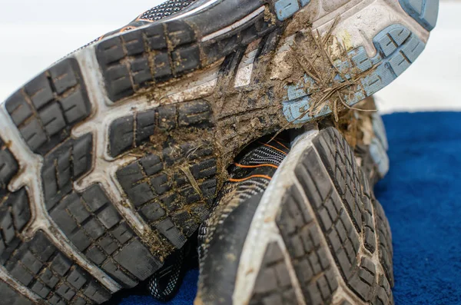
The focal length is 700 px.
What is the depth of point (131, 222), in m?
0.33
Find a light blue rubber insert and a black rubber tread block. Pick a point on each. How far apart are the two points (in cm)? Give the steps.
Light blue rubber insert: pixel (376, 78), depth ≈ 35.7 cm
Black rubber tread block: pixel (104, 236), depth ≈ 32.8 cm
Gap across the image ≈ 15.5 cm
Depth gap = 35.7 − 32.8 = 2.9 cm
Distance = √(gap across the image² + depth gap²) = √(15.5² + 2.9²) = 15.8 cm
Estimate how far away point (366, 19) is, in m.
0.35
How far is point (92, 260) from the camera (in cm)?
33.0
